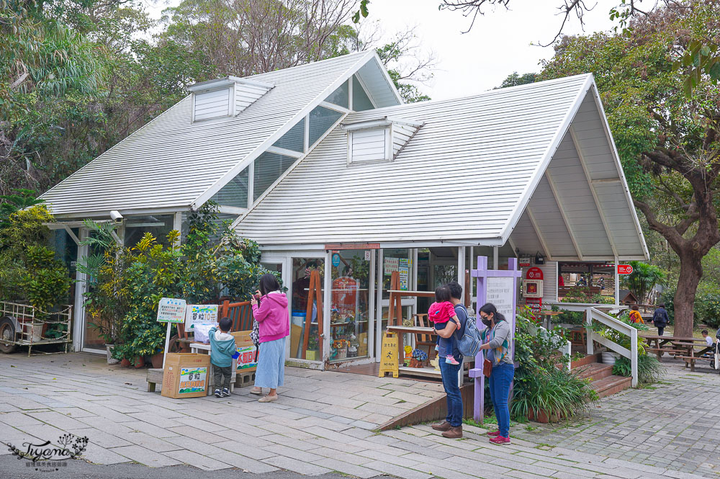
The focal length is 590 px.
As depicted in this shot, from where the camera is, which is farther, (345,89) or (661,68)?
(661,68)

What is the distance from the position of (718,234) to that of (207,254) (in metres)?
17.1

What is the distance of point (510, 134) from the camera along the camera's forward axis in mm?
11070

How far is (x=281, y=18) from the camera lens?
2483cm

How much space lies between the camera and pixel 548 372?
349 inches

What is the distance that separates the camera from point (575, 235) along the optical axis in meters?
14.1

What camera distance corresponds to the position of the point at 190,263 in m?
10.2

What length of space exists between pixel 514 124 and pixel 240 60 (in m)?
16.8

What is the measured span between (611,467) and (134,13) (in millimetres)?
28677

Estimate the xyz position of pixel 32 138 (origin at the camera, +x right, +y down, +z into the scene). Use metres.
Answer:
(-9.69, -2.99, 17.42)

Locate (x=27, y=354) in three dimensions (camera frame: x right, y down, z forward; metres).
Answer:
(-6.73, 2.32, 11.92)

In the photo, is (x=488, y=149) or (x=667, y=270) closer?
(x=488, y=149)

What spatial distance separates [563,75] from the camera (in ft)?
65.4

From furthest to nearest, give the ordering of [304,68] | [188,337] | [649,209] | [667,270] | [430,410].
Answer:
[667,270]
[649,209]
[304,68]
[188,337]
[430,410]

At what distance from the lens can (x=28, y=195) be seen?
13.4m

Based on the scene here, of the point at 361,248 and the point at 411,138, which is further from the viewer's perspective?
the point at 411,138

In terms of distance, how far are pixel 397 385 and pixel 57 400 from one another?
4.61m

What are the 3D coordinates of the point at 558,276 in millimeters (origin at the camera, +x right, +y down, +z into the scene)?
(5140, 951, 15242)

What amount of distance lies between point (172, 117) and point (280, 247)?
26.3 ft

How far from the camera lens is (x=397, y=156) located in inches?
485

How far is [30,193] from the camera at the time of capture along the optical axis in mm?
13320

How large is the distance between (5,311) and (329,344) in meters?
6.83

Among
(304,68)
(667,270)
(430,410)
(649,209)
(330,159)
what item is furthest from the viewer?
(667,270)
